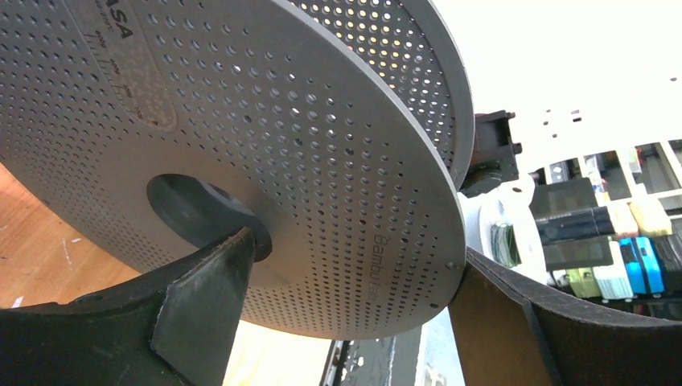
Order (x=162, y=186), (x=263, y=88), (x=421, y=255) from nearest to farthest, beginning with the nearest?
(x=263, y=88)
(x=421, y=255)
(x=162, y=186)

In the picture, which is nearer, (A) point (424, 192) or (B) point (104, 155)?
(A) point (424, 192)

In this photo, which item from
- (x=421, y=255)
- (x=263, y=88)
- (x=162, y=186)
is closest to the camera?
(x=263, y=88)

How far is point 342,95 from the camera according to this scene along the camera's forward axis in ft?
0.257

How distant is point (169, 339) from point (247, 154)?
0.167ft

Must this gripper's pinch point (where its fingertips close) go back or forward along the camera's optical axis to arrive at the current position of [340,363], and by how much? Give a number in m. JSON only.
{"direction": "forward", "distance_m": 0.170}

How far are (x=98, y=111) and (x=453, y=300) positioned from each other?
0.133 metres

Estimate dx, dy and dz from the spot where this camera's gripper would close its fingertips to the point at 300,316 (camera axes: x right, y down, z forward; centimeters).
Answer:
(-2.1, 3.6, 0.8)

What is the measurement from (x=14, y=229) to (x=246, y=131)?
0.160m

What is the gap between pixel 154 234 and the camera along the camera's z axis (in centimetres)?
14.8

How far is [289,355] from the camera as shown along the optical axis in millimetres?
276

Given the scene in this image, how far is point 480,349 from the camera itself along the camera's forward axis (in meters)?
0.100

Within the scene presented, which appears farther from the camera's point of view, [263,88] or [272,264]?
[272,264]

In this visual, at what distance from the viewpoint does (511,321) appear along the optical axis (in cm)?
8.2

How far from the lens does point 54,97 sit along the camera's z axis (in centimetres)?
10.9

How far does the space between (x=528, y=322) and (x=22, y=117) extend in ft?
0.555

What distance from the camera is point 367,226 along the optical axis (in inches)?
4.07

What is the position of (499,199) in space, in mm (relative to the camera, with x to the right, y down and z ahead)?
(366, 8, 834)

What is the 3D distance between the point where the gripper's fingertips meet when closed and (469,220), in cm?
57.2

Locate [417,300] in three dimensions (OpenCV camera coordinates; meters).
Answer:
(0.025, 0.036, 0.122)

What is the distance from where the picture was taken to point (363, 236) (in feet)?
0.352

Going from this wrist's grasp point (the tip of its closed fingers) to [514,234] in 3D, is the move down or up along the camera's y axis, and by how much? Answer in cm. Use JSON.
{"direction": "down", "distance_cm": 5.7}

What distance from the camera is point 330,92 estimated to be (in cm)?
7.8

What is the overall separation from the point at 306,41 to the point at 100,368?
0.241 ft

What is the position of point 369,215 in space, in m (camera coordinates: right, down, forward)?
(0.006, 0.006, 0.100)

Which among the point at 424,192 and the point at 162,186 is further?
the point at 162,186
